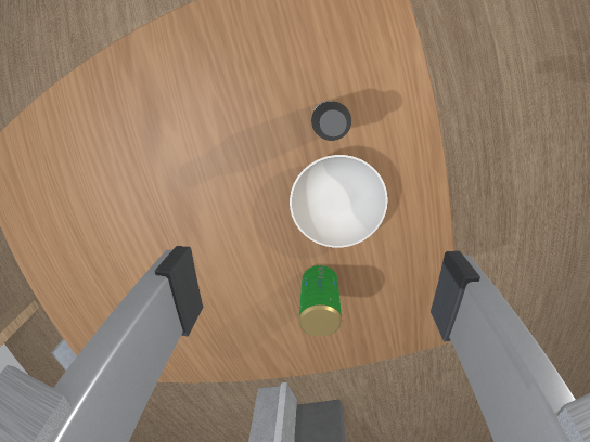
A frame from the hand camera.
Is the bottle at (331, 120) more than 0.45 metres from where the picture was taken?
no
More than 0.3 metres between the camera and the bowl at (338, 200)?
yes
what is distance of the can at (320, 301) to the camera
0.438 metres
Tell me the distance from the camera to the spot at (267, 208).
0.503 metres
